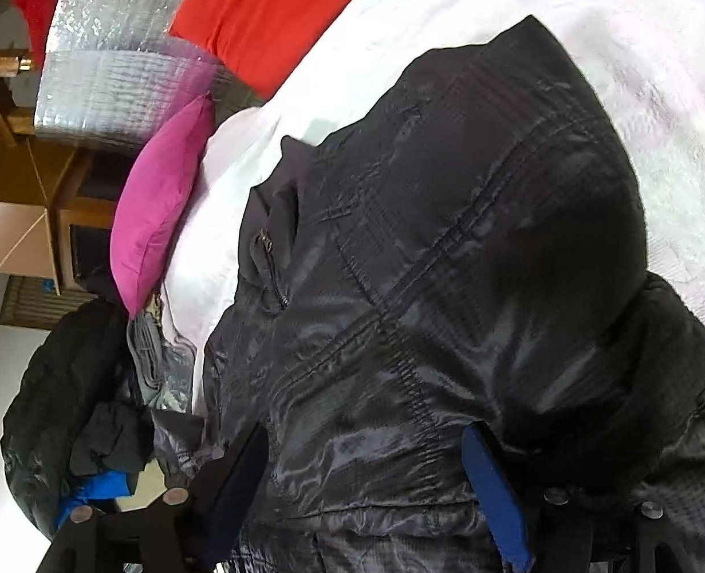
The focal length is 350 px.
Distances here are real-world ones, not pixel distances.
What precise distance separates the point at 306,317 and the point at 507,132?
180 mm

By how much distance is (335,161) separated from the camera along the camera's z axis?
251 millimetres

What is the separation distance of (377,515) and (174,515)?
127 mm

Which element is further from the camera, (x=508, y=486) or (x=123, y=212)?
(x=123, y=212)

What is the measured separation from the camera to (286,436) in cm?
24.6

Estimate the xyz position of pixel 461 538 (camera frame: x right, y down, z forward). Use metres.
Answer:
(0.045, 0.102, 0.112)

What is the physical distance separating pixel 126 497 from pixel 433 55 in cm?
97.2

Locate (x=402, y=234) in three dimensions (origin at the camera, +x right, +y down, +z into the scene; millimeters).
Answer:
(25, -27, 176)

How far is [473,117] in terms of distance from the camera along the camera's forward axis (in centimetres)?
13.4

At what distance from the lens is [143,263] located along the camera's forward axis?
577 mm

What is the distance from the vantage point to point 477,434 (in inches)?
3.83

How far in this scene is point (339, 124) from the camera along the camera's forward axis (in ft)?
1.028

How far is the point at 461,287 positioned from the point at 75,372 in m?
0.855

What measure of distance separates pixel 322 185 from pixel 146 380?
658mm

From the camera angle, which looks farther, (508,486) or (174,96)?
(174,96)

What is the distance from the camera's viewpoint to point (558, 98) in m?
0.098

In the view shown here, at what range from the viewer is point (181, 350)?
0.740 metres

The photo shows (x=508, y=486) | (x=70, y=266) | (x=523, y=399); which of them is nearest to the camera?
(x=508, y=486)

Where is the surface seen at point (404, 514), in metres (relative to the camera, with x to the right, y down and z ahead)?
(0.024, 0.107, 0.141)

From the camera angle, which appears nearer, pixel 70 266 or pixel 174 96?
pixel 174 96

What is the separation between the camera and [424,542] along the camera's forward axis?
0.127m

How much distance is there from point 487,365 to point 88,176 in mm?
1082

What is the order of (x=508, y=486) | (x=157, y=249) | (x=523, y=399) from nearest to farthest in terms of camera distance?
(x=508, y=486) < (x=523, y=399) < (x=157, y=249)
